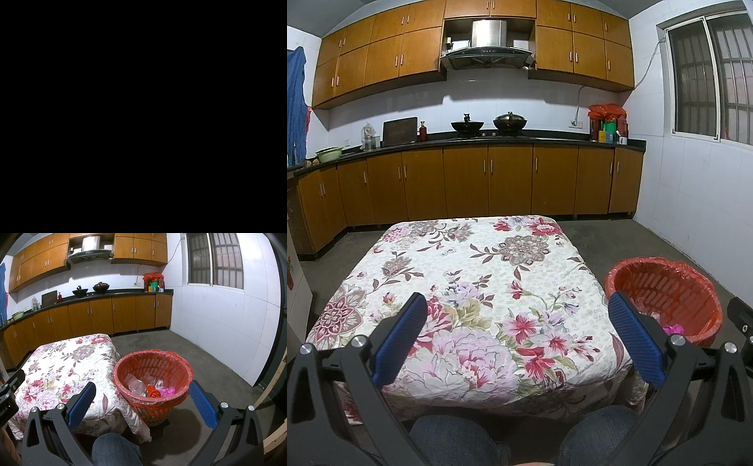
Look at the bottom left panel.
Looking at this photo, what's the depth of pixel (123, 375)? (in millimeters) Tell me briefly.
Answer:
Looking through the camera, pixel (123, 375) is about 425 mm away.
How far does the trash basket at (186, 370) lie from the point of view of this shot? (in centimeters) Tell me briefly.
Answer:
In this image, the depth of the trash basket at (186, 370) is roughly 39.0 cm.
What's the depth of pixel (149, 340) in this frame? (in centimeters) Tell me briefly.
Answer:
Along the camera's viewing axis, pixel (149, 340) is 184.0 cm out.
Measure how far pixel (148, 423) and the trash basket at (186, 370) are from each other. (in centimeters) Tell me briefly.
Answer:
Between pixel (148, 423) and the trash basket at (186, 370), the distance is 27.2 cm.
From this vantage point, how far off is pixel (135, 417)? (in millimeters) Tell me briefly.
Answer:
Measured from the camera, pixel (135, 417) is 285 mm away.
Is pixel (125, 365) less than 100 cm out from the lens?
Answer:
Yes
